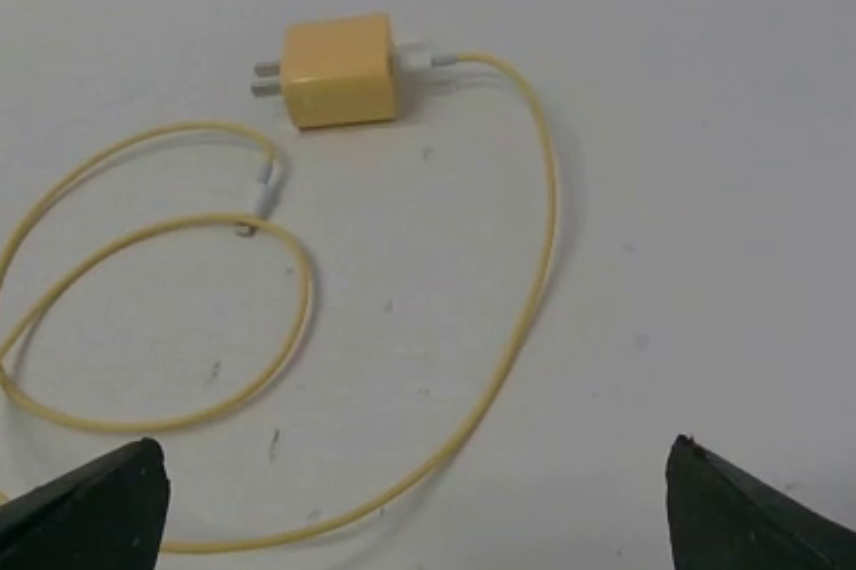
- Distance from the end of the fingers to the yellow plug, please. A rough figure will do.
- 23 cm
